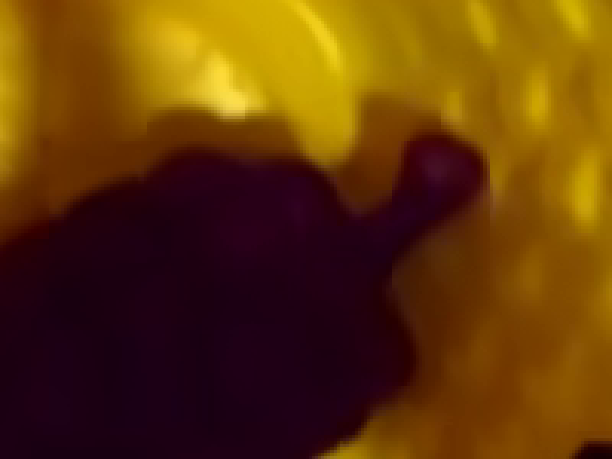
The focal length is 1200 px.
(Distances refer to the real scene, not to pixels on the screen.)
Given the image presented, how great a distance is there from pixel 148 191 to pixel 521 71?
6.2 centimetres

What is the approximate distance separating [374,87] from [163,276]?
0.06 meters

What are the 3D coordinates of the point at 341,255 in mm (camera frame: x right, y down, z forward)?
(5, 4, 185)

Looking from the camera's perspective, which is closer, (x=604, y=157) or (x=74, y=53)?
(x=604, y=157)

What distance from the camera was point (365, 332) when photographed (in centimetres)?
18.7

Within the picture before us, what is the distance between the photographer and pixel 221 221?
18.0 cm

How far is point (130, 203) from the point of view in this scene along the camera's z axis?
17.8 cm

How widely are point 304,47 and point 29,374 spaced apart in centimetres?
8.1

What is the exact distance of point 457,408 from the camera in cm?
20.7

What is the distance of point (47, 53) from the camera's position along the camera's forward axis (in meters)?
0.21

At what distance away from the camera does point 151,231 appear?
17.8 centimetres

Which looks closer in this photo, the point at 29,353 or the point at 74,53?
the point at 29,353

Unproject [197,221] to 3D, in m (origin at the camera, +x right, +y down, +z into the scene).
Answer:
(-0.016, -0.001, 0.179)

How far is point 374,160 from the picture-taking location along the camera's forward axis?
0.22m

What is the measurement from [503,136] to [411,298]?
0.04 m

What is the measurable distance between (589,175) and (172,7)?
82mm

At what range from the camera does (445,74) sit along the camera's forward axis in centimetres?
20.5

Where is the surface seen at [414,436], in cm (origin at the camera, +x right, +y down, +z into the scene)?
(2.0, 3.8, 21.7)

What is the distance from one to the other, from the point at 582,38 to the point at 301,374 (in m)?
0.07

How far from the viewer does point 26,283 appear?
17.7 centimetres

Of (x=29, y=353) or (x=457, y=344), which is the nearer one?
(x=29, y=353)
